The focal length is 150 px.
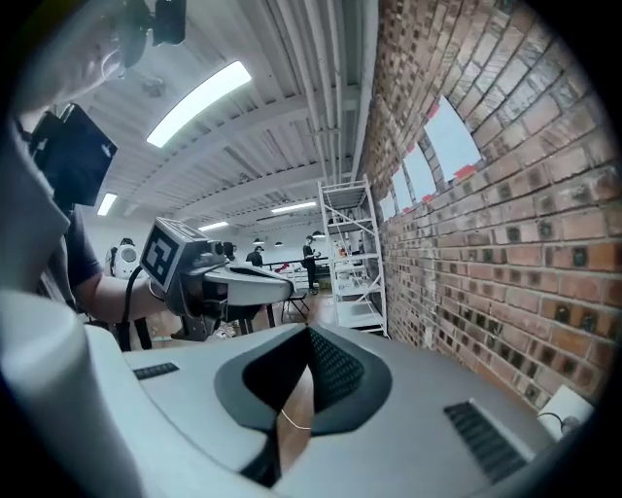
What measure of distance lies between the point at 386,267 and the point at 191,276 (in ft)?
5.383

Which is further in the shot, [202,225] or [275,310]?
[202,225]

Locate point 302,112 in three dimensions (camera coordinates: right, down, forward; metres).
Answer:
(-0.081, -1.465, 1.261)

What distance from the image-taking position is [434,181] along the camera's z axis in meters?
0.530

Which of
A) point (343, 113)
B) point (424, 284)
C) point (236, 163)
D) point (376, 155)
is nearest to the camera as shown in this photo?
point (424, 284)

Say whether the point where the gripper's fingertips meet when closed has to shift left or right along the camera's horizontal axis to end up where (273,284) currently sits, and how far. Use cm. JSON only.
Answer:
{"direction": "left", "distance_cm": 3.4}

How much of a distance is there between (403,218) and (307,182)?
234.3 cm

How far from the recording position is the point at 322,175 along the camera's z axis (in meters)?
2.724

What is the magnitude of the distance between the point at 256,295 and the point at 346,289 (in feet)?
5.448

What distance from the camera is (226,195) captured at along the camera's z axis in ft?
10.432

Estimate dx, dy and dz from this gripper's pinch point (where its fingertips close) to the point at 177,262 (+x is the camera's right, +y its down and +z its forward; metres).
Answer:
(-0.130, -0.037, 0.013)

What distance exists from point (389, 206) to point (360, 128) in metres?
1.102

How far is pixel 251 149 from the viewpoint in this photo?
2.082 metres

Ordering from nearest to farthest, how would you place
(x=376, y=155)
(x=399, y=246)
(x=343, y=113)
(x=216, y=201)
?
1. (x=399, y=246)
2. (x=376, y=155)
3. (x=343, y=113)
4. (x=216, y=201)

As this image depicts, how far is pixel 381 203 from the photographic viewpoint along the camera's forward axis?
135.6 centimetres

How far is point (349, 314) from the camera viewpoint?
1.904m

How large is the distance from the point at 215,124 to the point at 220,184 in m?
1.748

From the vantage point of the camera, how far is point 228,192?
3162mm

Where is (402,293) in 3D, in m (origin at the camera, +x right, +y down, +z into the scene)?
(0.767, 0.388, 1.059)

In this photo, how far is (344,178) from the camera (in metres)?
2.879

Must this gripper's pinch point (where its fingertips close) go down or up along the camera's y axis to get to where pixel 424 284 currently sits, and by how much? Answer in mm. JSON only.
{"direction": "down", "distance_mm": 178}

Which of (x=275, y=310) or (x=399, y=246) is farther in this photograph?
(x=275, y=310)

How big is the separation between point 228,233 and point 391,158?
4998mm

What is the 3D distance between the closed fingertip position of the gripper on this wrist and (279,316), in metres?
2.660

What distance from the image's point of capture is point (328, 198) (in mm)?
1891

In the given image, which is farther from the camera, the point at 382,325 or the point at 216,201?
the point at 216,201

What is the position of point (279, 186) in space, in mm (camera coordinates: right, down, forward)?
(-648, -1269, 2912)
